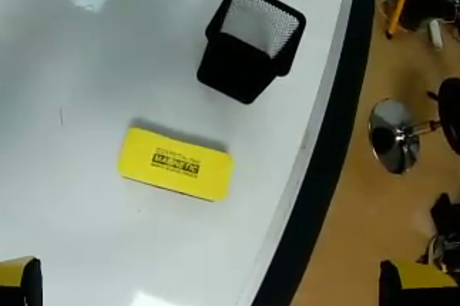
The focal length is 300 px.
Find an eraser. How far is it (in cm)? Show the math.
Pixel: (175, 162)
Endpoints: (122, 149), (230, 180)
Span in pixels = sqrt((230 - 122)**2 + (180 - 149)**2) = 112 px
Real span ~ 10.9 cm
Distance from the camera = focal length * real span / span in pixels = 300 * 10.9 / 112 = 29.2 cm
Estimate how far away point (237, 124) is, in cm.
33.4
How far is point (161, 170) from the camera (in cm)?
28.1
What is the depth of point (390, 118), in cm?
130.9
